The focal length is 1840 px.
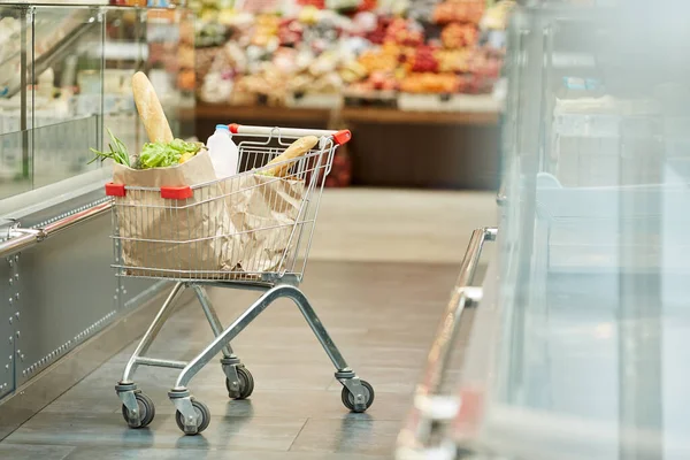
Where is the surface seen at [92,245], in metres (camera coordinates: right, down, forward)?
(-0.95, 0.06, 6.93)

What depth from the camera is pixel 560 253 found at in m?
3.56

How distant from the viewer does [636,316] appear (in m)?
2.43

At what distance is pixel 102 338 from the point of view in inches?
276

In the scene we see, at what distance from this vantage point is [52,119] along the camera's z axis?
22.1 ft

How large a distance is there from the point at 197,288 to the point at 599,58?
10.8 ft

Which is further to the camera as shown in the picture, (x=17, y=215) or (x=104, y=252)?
(x=104, y=252)

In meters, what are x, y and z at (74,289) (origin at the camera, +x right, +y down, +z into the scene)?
(-0.97, 0.21, 6.58)

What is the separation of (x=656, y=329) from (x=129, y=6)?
18.8 ft

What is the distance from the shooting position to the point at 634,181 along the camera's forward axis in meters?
2.44

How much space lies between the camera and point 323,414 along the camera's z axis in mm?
6008

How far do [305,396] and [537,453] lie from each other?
4.24 meters

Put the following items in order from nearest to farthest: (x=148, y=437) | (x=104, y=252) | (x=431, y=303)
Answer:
1. (x=148, y=437)
2. (x=104, y=252)
3. (x=431, y=303)

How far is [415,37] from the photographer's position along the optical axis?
659 inches

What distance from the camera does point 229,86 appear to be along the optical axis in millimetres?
16572

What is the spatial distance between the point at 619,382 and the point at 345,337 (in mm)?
5428

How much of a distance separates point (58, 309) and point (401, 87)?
33.1 feet

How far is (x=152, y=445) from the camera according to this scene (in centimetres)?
545

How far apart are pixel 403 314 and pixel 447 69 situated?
7.88 meters

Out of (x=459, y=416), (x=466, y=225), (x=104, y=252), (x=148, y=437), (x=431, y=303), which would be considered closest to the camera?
(x=459, y=416)

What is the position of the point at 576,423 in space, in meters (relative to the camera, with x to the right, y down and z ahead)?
(0.30, 0.25, 2.39)

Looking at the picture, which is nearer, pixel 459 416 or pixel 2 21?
pixel 459 416

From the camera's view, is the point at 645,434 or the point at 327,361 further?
the point at 327,361
